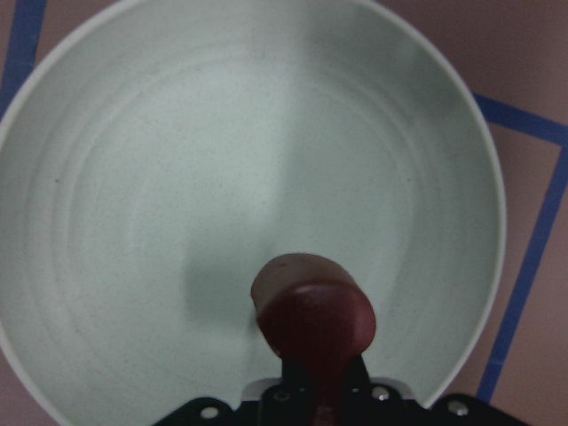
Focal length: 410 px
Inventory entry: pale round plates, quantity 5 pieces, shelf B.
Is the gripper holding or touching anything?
It seems to be holding a rounded, brownish object at its dark red tip.
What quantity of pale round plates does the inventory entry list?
The entry lists 5 pieces.
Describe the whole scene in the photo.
A large, round, pale plate with a slight green tint fills most of the view, resting on a brownish surface marked with blue lines. A gripper with dark parts and visible screws reaches in from the bottom, with a rounded, dark reddish-brown shape at its tip. The lighting is dim and a soft shadow falls across the plate.
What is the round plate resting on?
A brownish surface with blue lines
How far from the camera would you say the spot at (312, 314) is? A rough figure will do.
approximately 135 mm
